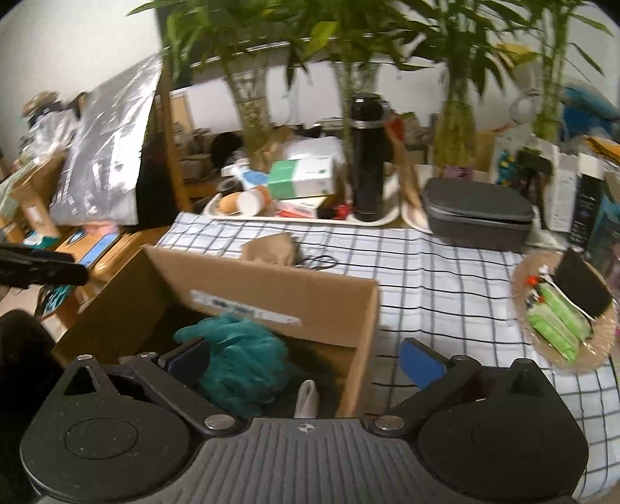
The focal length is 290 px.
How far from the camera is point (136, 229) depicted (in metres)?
0.71

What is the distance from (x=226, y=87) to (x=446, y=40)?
3.363 ft

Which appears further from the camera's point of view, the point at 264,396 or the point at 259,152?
the point at 259,152

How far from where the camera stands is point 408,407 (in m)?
0.06

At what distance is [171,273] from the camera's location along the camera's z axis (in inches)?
11.87

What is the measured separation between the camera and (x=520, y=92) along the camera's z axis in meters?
0.70

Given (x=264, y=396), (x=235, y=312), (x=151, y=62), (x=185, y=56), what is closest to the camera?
(x=264, y=396)

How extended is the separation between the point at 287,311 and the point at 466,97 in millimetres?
584

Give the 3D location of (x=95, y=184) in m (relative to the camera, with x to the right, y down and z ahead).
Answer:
(-0.628, -0.255, 0.674)

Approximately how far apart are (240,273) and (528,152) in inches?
23.56

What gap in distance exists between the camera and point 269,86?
106.0 centimetres

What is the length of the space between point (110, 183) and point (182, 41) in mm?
441

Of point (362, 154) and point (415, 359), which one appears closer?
point (415, 359)

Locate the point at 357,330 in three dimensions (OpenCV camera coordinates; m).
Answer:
(0.044, 0.052, 0.245)

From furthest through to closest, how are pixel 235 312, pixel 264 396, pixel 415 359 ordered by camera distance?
pixel 235 312 → pixel 264 396 → pixel 415 359

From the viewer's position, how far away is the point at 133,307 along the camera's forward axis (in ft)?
0.94

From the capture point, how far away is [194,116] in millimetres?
1245

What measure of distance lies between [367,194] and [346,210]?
0.07m

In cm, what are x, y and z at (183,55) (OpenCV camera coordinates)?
(-25.9, -44.9, 44.6)

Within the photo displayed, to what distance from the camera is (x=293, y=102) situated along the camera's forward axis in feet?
3.59

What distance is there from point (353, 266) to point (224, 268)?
0.26 m

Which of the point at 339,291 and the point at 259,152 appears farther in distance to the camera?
the point at 259,152

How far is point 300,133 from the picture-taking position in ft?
2.89
